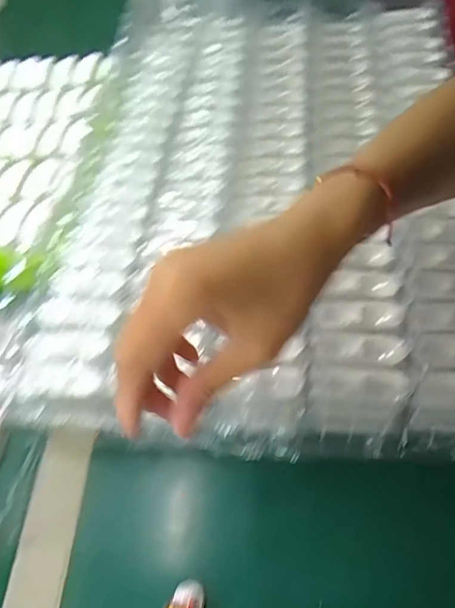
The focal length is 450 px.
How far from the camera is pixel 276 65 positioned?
586 millimetres

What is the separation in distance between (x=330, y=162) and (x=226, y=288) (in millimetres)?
308

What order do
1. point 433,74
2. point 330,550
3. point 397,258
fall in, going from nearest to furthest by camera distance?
1. point 330,550
2. point 397,258
3. point 433,74

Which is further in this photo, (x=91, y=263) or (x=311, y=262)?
(x=91, y=263)

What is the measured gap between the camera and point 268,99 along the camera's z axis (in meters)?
0.551

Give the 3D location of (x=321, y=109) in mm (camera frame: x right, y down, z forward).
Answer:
(105, -206, 516)

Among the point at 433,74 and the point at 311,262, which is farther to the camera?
the point at 433,74

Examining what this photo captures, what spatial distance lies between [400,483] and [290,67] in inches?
19.10

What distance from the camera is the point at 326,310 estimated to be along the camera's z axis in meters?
0.352

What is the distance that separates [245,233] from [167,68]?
478 millimetres

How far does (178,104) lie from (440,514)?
512 mm

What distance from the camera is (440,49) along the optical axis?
0.535m

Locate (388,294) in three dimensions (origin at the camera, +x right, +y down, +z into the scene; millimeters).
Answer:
(128, -6, 352)

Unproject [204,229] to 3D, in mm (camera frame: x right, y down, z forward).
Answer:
(-19, -64, 419)

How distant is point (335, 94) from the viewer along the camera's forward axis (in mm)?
543

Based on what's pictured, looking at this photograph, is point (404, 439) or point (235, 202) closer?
point (404, 439)

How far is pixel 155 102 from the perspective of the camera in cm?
58.9

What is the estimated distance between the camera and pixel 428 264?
1.203 feet

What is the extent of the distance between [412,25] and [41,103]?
18.70 inches

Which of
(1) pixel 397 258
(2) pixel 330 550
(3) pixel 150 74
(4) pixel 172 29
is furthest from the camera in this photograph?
(4) pixel 172 29

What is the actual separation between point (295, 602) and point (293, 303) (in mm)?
210

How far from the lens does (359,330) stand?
33.7cm

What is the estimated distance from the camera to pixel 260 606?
276 millimetres
